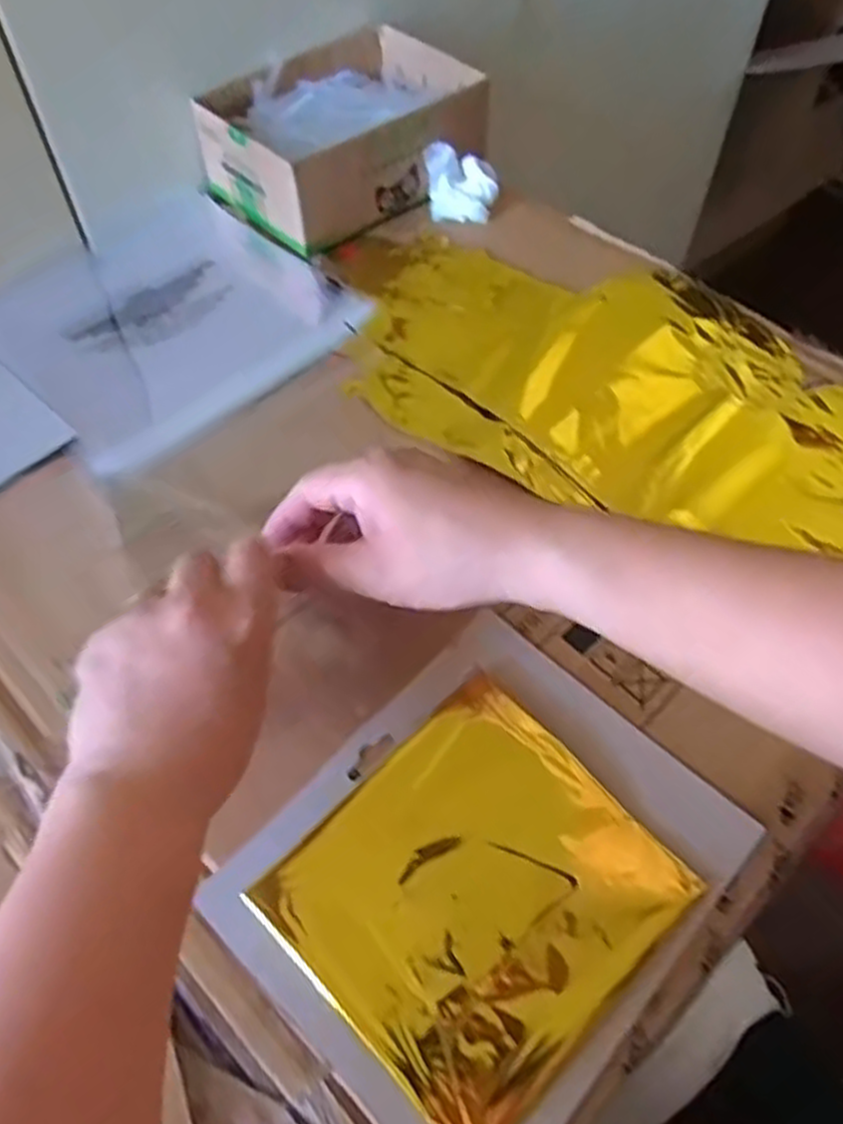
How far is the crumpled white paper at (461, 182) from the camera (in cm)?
59.5
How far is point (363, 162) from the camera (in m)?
0.574
